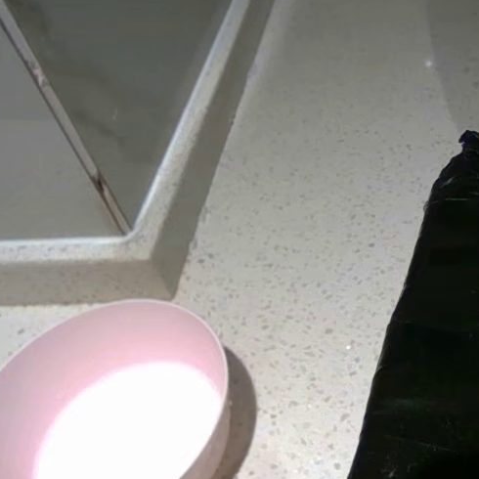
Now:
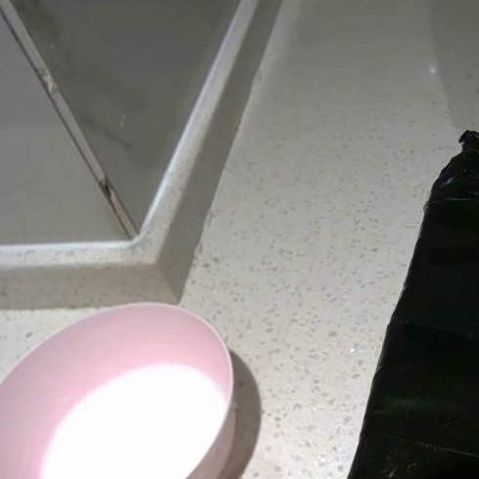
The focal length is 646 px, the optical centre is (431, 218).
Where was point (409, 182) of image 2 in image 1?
[406, 177]
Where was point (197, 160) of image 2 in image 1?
[192, 155]
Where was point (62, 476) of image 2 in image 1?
[54, 475]
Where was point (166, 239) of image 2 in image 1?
[160, 235]
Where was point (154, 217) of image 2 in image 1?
[148, 213]
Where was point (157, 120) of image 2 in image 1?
[151, 114]
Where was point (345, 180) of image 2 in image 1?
[341, 175]
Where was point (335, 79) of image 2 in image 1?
[331, 73]
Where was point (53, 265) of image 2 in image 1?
[45, 261]
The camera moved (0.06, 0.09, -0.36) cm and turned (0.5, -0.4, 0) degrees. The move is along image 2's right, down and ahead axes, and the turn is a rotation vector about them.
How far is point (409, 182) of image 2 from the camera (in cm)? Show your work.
In image 1: (406, 177)
Lens distortion: small
Corrected for the turn = (406, 177) rotated by (-0.5, 0.4, 0) degrees = (411, 183)
Shift in x = 411 - 409 = 2 px, too small to triangulate
Estimated depth ≈ 44.6 cm
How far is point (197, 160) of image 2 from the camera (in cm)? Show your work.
In image 1: (192, 155)
Lens distortion: small
Corrected for the turn = (192, 155) rotated by (-0.5, 0.4, 0) degrees = (197, 161)
Shift in y = 161 - 160 = 1 px, too small to triangulate
Estimated depth ≈ 41.6 cm
